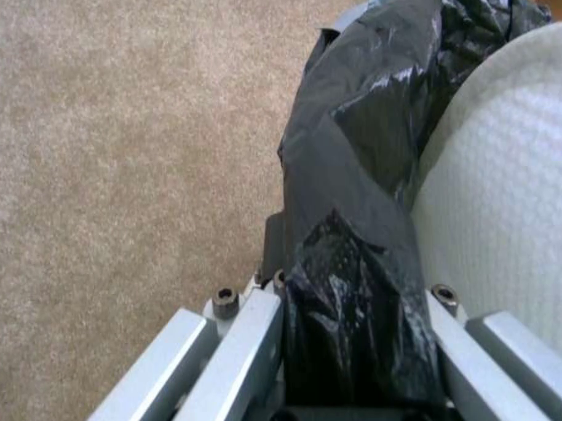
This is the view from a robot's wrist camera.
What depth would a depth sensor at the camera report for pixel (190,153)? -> Estimated at 41.1 cm.
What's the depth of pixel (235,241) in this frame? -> It's roughly 38.2 cm from the lens.
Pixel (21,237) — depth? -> Close to 32.2 cm.
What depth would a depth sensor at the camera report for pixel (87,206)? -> Approximately 35.1 cm.
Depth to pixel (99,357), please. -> Somewhere near 29.9 cm.
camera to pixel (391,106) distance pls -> Roughly 10.3 cm.
